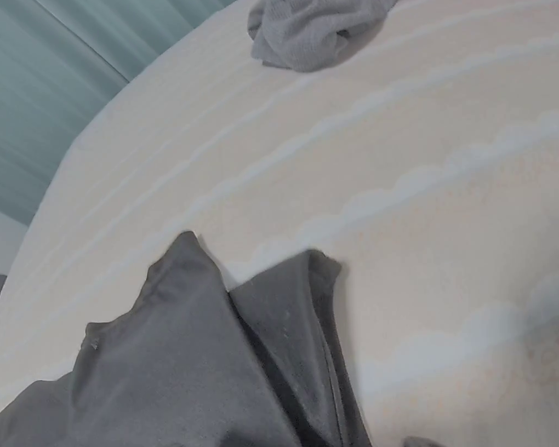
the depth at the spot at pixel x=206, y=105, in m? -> About 0.340 m
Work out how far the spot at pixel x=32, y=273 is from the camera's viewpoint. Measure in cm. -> About 50.7 cm
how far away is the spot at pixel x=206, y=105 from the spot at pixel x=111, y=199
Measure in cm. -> About 17.7 cm
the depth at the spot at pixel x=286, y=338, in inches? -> About 4.4 in
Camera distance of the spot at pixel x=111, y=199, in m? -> About 0.366 m
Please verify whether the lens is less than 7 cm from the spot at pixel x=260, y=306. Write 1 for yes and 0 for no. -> 0
